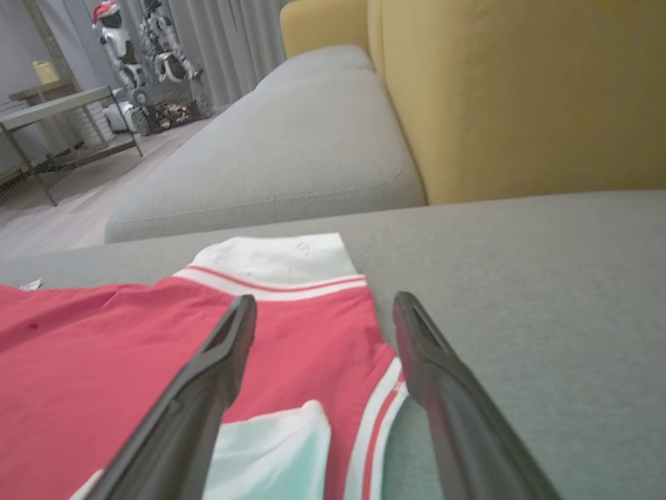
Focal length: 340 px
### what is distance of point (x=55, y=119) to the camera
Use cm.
267.9

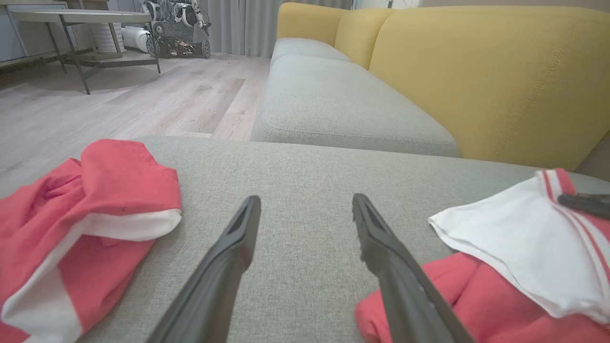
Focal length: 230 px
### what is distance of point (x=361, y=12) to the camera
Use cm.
171.8

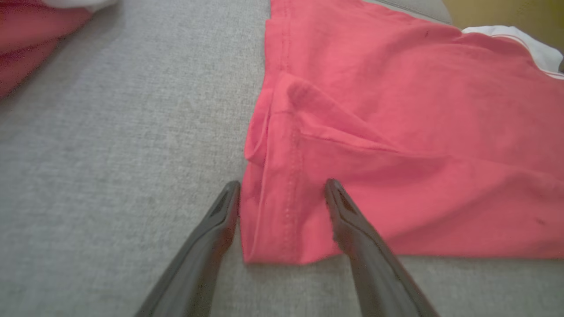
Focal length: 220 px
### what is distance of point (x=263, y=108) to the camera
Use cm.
11.5

